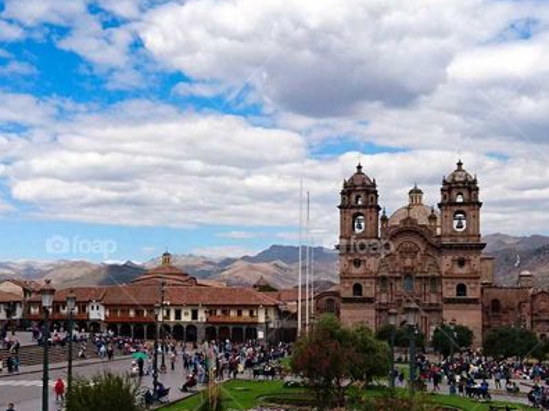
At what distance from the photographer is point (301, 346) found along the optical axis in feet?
102

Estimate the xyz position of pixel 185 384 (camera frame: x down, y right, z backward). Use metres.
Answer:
(7.87, -3.89, -37.99)

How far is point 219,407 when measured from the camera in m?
25.4

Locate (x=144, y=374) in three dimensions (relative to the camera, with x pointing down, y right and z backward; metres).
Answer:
(8.19, -6.21, -41.93)

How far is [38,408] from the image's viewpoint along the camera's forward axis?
28.4 m

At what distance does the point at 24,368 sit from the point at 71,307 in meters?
25.2

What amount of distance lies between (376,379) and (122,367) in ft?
47.9

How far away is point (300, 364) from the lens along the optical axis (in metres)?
30.5

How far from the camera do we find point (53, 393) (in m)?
33.6

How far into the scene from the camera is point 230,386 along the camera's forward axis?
4048cm

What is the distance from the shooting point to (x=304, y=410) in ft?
100

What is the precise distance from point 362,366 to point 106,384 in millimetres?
15798

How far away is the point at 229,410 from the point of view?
30.0 meters

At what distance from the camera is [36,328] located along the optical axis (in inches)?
2642

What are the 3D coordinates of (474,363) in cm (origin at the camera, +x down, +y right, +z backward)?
(1064, 1350, -5687)
